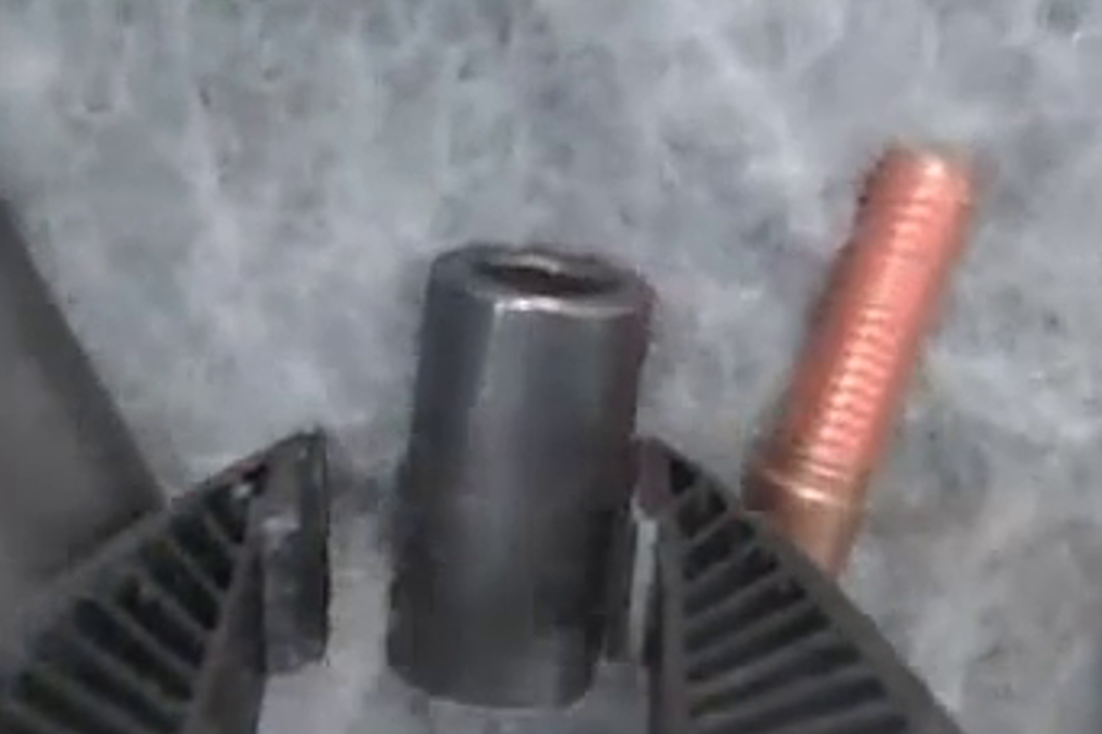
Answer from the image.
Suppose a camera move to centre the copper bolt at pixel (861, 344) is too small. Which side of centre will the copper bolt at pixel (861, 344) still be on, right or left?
Right.
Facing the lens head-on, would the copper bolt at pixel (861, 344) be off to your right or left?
Left.
